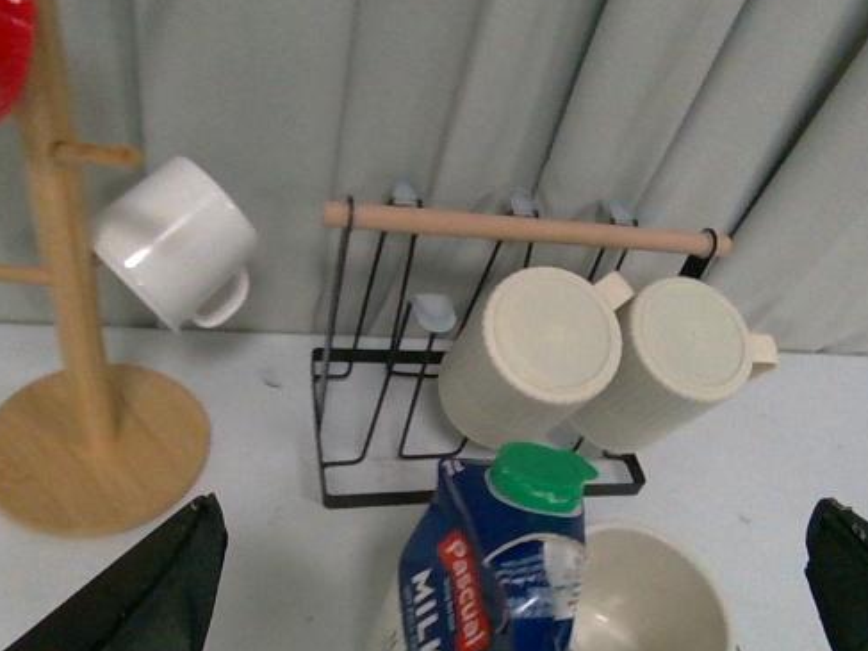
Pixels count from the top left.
Suppose a toss meant for the cup seen at column 655, row 618 hit the milk seen at column 482, row 628 instead. Did it go wide to the right or left of the target, as seen by the camera?
left
Would the milk seen at column 482, row 628 need a longer hook than the cup seen at column 655, row 618 to pull it in to the camera?
no
Which way would a fan aimed from the milk seen at column 482, row 628 at the cup seen at column 655, row 618 push the air, left or right as seen by the camera?
right
